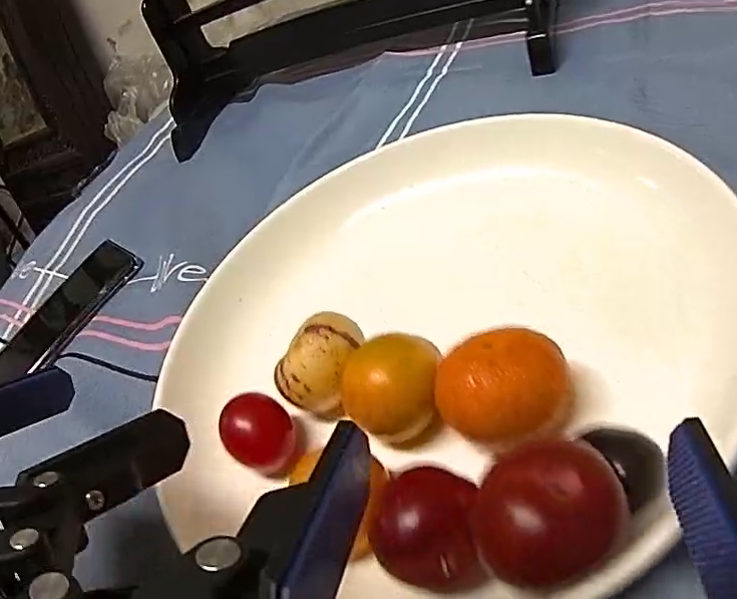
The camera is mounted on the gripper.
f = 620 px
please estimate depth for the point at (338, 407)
246mm

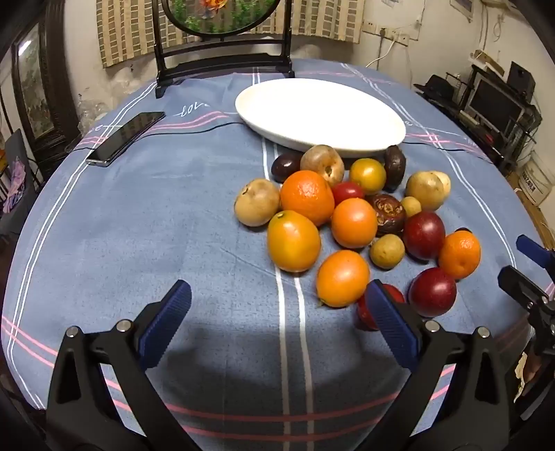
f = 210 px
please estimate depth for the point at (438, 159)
262mm

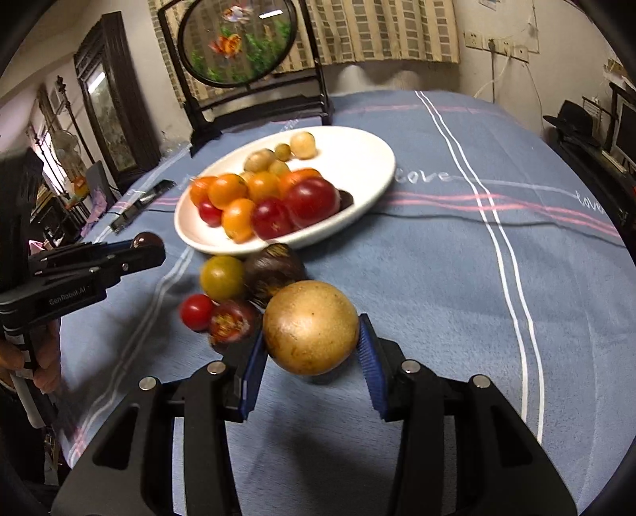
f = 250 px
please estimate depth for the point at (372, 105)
455mm

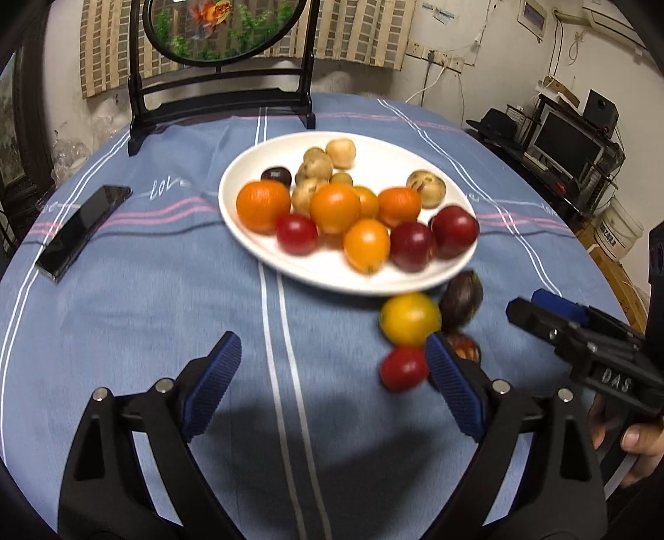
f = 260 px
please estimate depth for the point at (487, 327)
181mm

